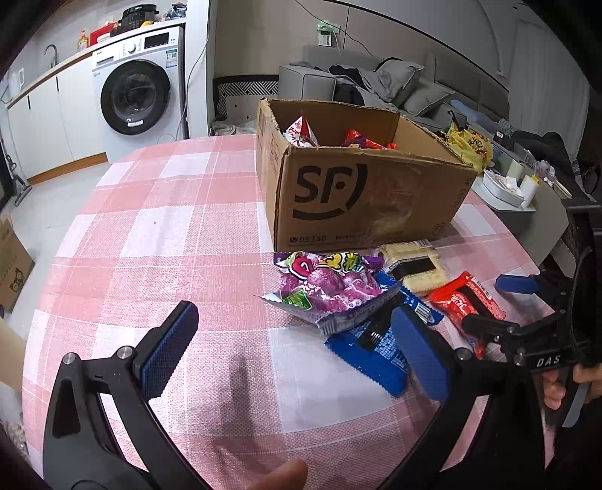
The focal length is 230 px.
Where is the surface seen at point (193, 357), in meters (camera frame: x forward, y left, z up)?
(0.172, 0.088, -0.105)

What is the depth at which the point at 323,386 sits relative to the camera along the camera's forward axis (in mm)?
162

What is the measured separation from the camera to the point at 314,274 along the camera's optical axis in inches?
8.03

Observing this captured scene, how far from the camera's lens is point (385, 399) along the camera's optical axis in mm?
152

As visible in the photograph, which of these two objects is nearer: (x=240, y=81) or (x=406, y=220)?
(x=406, y=220)

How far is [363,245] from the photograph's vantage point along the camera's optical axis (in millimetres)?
282

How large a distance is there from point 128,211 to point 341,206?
12.85 inches

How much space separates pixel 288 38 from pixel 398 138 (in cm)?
202.6

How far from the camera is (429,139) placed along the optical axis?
0.998ft

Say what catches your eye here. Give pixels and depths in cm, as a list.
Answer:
- grey sofa [380,81]: 161.9 cm

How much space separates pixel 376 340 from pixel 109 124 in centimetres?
190.7

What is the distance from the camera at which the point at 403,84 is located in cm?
168.7

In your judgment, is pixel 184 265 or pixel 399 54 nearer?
pixel 184 265

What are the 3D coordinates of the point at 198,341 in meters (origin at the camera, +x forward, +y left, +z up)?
(0.183, 0.086, -0.094)

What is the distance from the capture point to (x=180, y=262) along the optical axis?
0.813 feet

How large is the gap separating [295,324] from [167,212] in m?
0.244

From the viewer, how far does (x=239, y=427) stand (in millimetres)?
132

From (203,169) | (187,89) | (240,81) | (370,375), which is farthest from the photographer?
(240,81)
